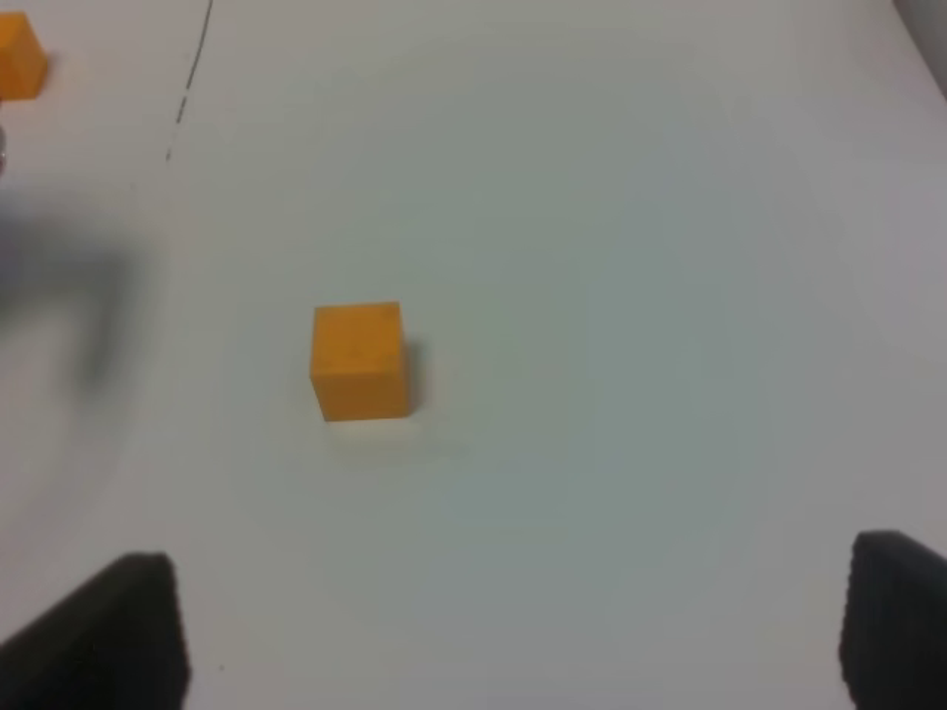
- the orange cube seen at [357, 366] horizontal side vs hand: left
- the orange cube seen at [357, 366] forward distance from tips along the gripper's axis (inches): 9.7
